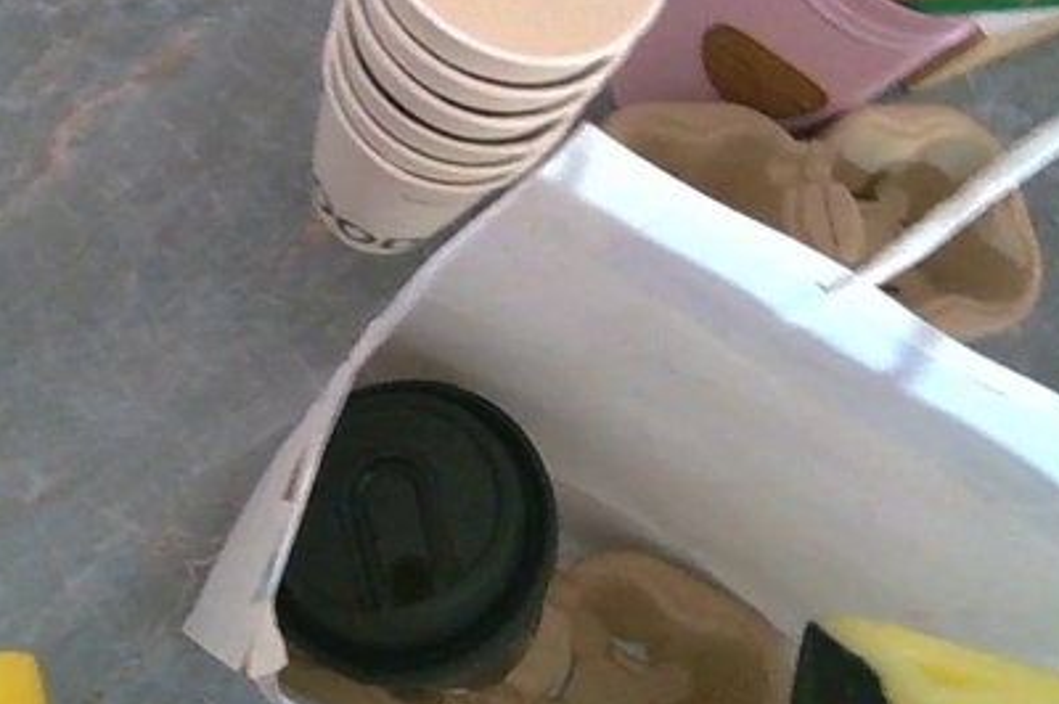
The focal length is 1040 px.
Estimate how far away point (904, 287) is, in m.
0.478
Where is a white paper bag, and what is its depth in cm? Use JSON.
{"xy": [761, 419], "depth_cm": 26.2}
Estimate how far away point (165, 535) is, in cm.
40.5
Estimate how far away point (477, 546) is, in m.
0.284
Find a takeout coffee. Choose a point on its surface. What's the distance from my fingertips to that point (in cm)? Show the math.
Where the fingertips would meet: at (415, 673), depth ≈ 9.4 cm
Takeout coffee: at (416, 528), depth ≈ 29.0 cm
Ahead = object depth - fingertip depth = 29.0 - 9.4 = 19.6 cm
Right of the fingertips ≈ 0.3 cm
Down from the fingertips ≈ 3.2 cm
Straight-line distance = √(ahead² + right² + down²) = √(19.6² + 0.3² + 3.2²) = 19.9 cm
